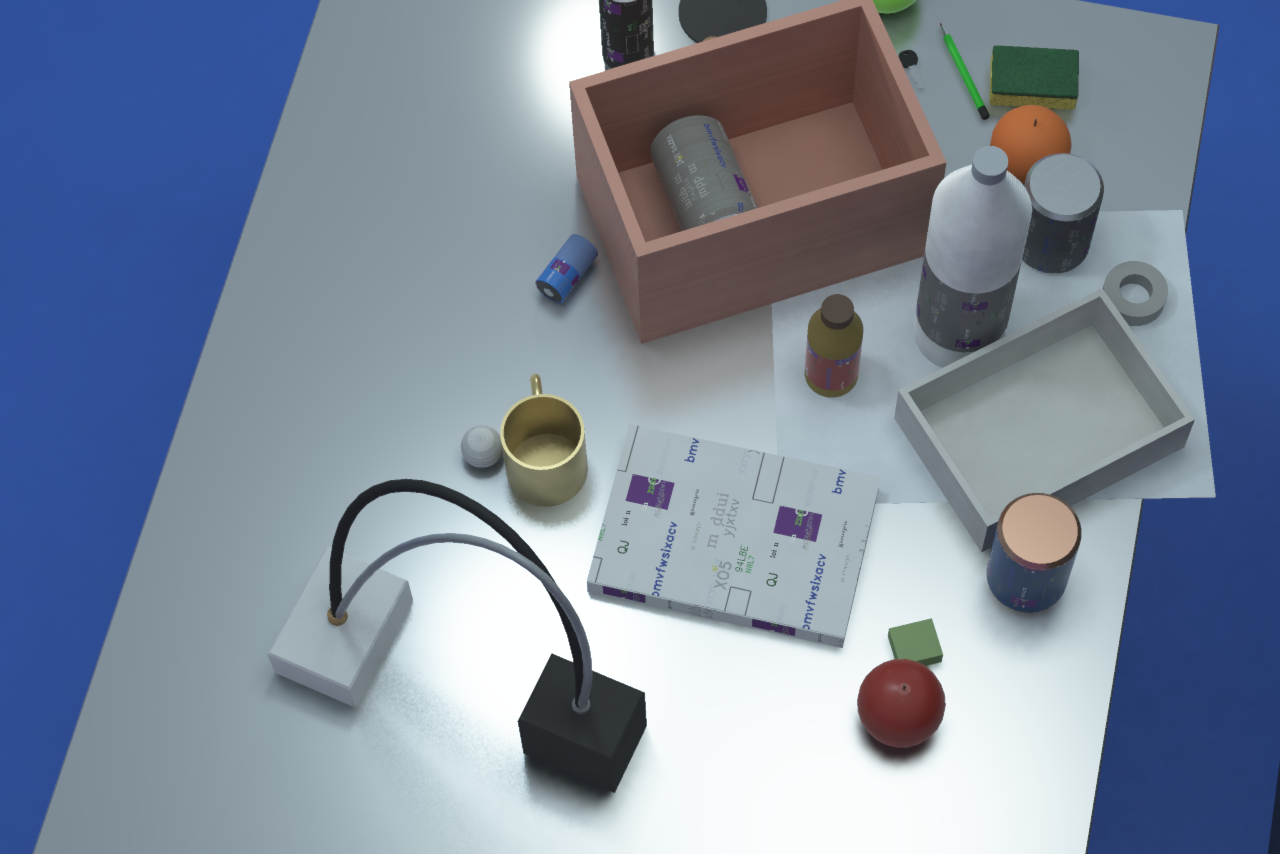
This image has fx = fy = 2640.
How far is the can at pixel x=1061, y=212 located from the battery at pixel x=566, y=268 (feet)? Just the number. 1.6
Calculate the distance from the surface at x=386, y=102 to the surface at x=488, y=55. (in feet) Just the number. 0.4
What is the depth value of the jar at pixel x=700, y=172 (feet)? Just the number. 8.3
